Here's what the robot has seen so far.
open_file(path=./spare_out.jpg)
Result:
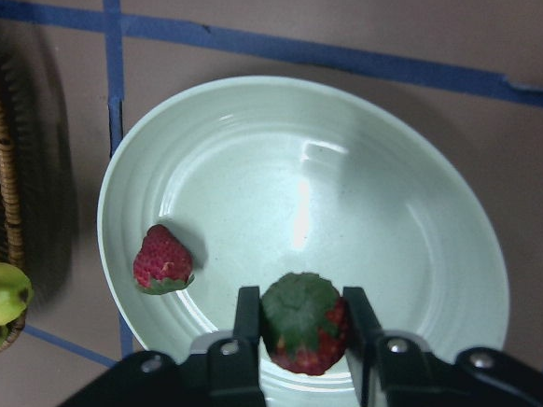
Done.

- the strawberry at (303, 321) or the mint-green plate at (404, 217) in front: The strawberry.
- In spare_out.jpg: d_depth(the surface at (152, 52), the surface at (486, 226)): 0.045 m.
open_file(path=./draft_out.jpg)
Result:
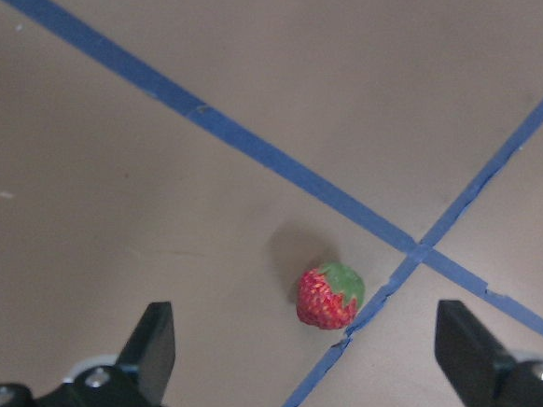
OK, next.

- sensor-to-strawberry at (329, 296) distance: 0.205 m.
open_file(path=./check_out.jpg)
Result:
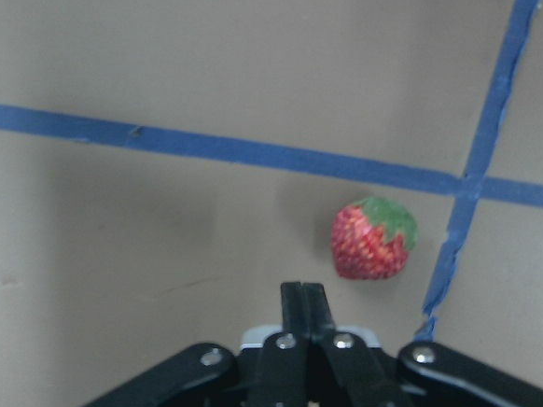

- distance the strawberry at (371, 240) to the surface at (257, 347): 0.068 m.
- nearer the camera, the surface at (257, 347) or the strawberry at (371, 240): The surface at (257, 347).
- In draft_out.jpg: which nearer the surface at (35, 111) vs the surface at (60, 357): The surface at (35, 111).
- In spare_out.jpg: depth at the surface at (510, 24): 0.156 m.
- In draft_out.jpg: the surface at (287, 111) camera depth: 0.193 m.
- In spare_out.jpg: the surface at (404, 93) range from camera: 0.177 m.
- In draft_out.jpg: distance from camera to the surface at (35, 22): 0.163 m.
